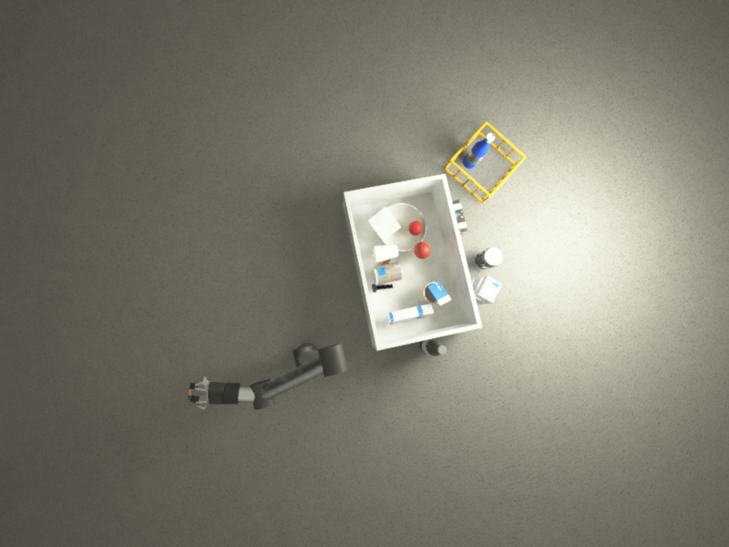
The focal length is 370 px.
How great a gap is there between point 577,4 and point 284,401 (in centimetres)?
224.6

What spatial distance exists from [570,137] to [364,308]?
47.92 inches

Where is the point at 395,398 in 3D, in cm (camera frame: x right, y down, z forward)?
(12.6, 50.3, 150.2)

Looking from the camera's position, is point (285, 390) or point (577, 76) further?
point (577, 76)

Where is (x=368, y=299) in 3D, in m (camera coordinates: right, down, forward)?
(0.015, 0.095, 1.371)

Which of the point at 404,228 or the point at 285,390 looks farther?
the point at 404,228

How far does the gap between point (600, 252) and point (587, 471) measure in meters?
0.913

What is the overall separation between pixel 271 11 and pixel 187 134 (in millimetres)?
673

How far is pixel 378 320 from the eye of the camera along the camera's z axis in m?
1.531

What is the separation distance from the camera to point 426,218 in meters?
1.598

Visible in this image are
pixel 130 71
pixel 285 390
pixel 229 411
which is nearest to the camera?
pixel 285 390

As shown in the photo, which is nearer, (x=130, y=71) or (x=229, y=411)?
(x=229, y=411)

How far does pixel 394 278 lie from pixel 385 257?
0.090m

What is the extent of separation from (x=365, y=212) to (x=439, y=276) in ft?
1.347

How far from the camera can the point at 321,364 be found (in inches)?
41.21

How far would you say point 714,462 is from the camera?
61.76 inches

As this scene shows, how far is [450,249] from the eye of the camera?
1520mm

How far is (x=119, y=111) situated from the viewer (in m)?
1.557

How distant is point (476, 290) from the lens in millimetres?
1467

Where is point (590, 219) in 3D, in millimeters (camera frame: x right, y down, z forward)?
(998, -240, 1657)

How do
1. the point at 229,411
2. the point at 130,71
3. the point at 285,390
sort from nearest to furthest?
the point at 285,390, the point at 229,411, the point at 130,71

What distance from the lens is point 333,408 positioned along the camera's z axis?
4.853 ft

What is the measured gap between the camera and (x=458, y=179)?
1.621 m
